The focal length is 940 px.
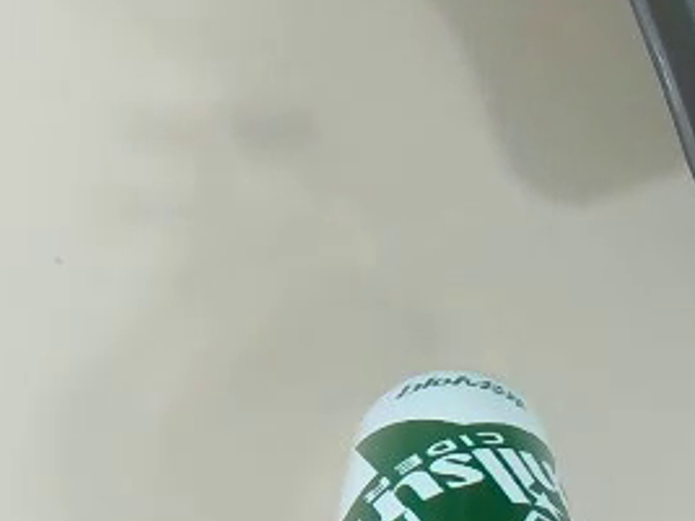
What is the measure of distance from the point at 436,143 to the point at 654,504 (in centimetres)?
20.0

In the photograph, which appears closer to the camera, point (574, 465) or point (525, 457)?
point (525, 457)

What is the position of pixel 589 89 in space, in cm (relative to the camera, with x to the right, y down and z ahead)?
(10.6, -7.6, 40.2)

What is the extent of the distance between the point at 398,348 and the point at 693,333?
137mm

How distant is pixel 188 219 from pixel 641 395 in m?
0.224

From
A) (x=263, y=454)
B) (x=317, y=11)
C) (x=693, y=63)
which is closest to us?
(x=693, y=63)

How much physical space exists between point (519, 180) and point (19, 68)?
0.776 feet

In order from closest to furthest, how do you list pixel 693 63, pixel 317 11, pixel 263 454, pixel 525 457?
1. pixel 525 457
2. pixel 693 63
3. pixel 317 11
4. pixel 263 454

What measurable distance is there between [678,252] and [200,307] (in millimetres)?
220

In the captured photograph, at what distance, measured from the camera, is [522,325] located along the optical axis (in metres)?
0.419

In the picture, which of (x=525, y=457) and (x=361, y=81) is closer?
(x=525, y=457)

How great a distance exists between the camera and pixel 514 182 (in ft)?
1.347

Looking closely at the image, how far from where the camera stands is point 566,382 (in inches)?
16.60

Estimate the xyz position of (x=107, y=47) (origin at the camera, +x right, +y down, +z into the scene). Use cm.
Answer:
(-10.9, -9.9, 41.7)

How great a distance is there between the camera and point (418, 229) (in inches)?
16.42

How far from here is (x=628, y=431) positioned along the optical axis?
0.422 metres

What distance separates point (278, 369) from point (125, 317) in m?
0.077

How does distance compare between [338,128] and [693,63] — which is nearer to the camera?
[693,63]

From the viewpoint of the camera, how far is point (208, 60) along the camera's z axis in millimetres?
414

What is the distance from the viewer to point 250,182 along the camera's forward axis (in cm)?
42.1

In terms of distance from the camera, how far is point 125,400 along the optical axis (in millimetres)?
441

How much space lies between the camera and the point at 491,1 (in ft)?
1.312

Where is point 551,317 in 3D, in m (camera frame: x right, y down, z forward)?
(0.092, 0.025, 0.418)
